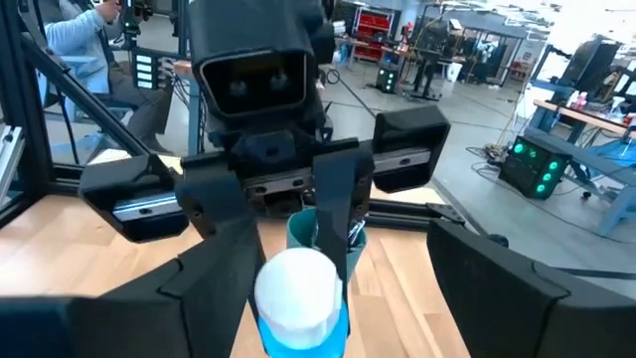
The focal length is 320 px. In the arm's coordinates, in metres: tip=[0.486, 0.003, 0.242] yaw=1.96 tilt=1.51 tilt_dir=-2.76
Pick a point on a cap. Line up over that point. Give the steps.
Cap: pixel (295, 289)
Spot straight below the gripper: below the image
Offset right in the image ≈ -0.015 m
Offset up in the image ≈ -0.016 m, after correcting for the viewing angle (in raw pixels, the point is above the landing spot)
Image right, in the arm's axes = (cos(yaw), sin(yaw)) = (cos(1.96), sin(1.96)) = (-0.379, 0.925)
Image up, in the arm's axes = (-sin(yaw), cos(yaw)) = (-0.925, -0.379)
Move = offset right × image right + offset up × image up = -0.015 × (-0.379, 0.925) + (-0.016) × (-0.925, -0.379) = (0.020, -0.008) m
Target = tip + move = (0.486, 0.003) + (0.020, -0.008) = (0.506, -0.005) m
Length of the move = √(0.020² + (-0.008)²) = 0.022 m
Lined up before the move (within 0.02 m)? 0.022 ≥ 0.02, so no
